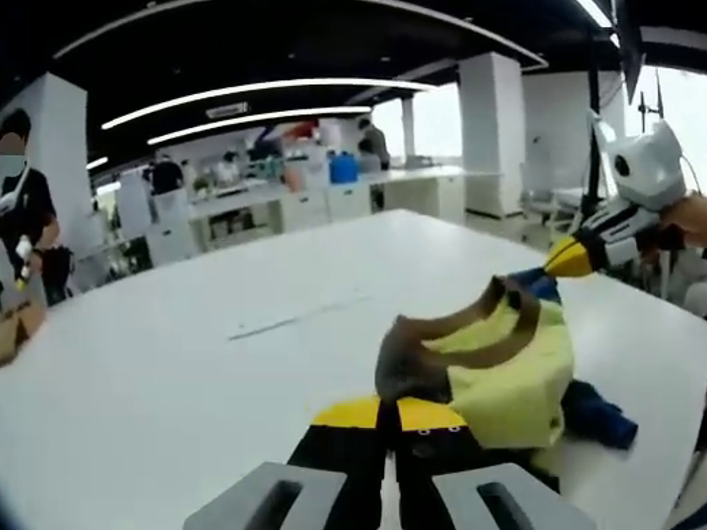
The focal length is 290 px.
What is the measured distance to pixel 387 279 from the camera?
0.59 meters

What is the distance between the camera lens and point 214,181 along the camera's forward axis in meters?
4.92

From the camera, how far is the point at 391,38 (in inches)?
118.07

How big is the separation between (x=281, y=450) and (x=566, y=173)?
474.1 cm

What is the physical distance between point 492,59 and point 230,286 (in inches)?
167.05

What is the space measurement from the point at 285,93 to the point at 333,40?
7.326 feet

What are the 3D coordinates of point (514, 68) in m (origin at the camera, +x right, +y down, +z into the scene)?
(2.257, -2.967, 3.055)

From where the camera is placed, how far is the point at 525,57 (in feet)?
9.68

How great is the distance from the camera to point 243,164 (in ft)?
17.92

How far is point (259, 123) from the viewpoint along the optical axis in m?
5.42

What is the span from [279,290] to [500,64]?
4.32m

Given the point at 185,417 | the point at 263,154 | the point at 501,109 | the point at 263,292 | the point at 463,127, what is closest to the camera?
the point at 185,417

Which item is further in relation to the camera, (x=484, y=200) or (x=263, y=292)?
(x=484, y=200)

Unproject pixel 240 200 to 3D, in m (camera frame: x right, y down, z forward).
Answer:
(-1.026, -0.575, 2.426)

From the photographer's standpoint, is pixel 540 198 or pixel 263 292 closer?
pixel 263 292

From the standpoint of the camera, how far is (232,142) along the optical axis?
17.426 ft

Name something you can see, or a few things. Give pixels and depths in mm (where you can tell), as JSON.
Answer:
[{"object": "table", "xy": [185, 376], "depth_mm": 360}, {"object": "garment", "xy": [511, 369]}]

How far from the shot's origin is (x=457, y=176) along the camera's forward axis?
291.6 centimetres
